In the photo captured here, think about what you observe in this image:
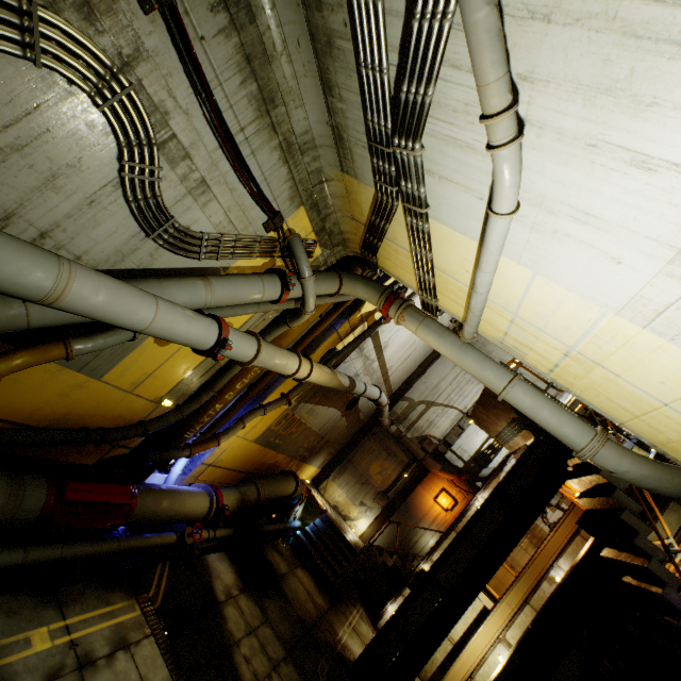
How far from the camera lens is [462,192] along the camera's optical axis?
4160mm

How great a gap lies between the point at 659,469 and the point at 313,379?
20.4ft

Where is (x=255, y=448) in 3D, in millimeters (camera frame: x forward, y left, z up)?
(10734, 2667, -3405)

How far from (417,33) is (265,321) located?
17.9 feet

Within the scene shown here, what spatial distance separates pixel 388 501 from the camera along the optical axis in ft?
52.7

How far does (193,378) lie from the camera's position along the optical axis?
22.5 ft

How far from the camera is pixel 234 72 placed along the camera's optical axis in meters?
4.19

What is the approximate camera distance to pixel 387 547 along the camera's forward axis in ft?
50.0

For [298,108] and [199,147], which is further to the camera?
[298,108]

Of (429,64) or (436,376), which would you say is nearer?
(429,64)

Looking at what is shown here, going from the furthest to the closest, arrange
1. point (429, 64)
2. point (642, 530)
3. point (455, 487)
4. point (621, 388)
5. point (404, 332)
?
point (455, 487), point (404, 332), point (642, 530), point (621, 388), point (429, 64)

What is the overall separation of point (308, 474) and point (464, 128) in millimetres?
15606

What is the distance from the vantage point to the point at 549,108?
2.81m

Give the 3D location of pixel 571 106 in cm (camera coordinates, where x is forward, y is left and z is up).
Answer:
(269, -183, 185)

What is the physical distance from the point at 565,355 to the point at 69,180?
6.66 metres

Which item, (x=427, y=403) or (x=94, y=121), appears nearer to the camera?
(x=94, y=121)

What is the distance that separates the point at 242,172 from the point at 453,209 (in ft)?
9.96

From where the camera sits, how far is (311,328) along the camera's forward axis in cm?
931

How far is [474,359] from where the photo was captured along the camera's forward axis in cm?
641

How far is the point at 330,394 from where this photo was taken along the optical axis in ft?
40.5

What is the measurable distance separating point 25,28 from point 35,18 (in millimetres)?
121

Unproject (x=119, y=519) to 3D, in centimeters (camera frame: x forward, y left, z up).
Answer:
(564, 366, -297)

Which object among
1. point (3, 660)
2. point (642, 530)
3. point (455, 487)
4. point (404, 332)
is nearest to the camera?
point (3, 660)
